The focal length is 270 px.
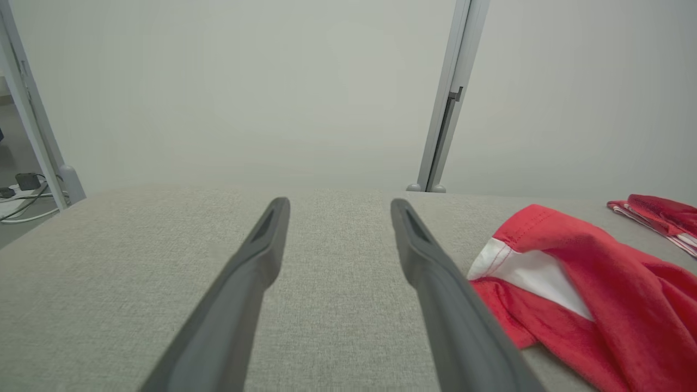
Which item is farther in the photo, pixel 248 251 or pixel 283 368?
pixel 283 368

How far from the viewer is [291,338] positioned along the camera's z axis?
19.6 centimetres

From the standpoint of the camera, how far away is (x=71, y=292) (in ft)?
0.719

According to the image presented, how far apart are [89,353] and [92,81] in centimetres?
70.3

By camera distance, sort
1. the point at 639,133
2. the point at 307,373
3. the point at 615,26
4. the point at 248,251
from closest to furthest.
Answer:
1. the point at 248,251
2. the point at 307,373
3. the point at 615,26
4. the point at 639,133

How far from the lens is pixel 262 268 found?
7.9 cm

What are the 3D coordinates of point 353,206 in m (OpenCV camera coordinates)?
(0.007, 0.022, 0.377)

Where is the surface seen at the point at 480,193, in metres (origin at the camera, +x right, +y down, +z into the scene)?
(0.375, 0.006, 0.758)

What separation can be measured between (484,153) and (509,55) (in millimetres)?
237

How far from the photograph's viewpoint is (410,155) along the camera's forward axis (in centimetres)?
70.0

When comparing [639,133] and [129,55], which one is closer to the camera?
[129,55]

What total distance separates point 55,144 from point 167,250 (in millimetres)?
736

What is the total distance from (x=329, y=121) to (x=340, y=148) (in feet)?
0.251

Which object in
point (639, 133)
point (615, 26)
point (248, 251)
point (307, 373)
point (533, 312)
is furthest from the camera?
point (639, 133)

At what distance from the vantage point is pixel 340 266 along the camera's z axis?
26.2 centimetres

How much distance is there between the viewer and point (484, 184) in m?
0.747

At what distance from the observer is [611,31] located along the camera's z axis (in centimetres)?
56.1

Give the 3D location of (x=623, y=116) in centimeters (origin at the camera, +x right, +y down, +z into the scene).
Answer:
(70.9, -19.6, 65.2)

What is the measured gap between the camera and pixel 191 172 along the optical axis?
0.712m

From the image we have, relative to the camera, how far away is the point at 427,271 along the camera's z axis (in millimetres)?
74

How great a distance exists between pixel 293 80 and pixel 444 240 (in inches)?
19.39

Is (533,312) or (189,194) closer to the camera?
(533,312)

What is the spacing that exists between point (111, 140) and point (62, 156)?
171mm
